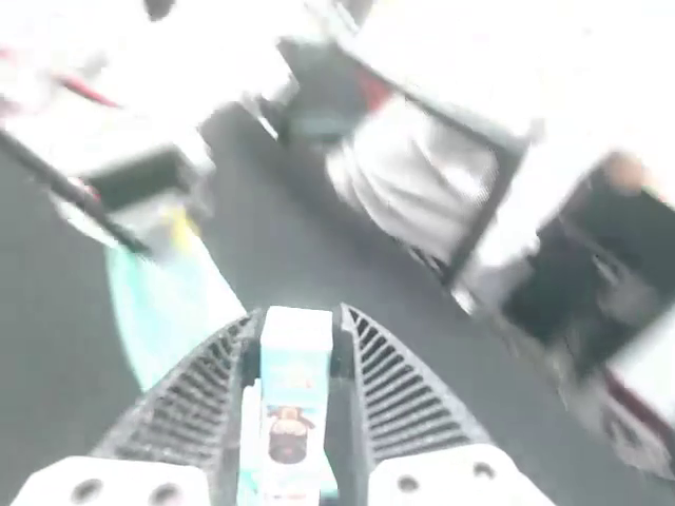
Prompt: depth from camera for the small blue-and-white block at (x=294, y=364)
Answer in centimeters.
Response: 12.1 centimeters

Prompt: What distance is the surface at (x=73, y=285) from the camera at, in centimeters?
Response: 38.0 centimeters

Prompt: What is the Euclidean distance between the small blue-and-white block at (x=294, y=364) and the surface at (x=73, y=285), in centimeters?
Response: 32.4 centimeters

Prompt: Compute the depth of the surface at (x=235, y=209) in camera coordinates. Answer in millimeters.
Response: 514 millimeters

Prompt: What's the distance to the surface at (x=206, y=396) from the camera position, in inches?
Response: 3.7 inches

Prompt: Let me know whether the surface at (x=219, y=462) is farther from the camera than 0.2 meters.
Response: No

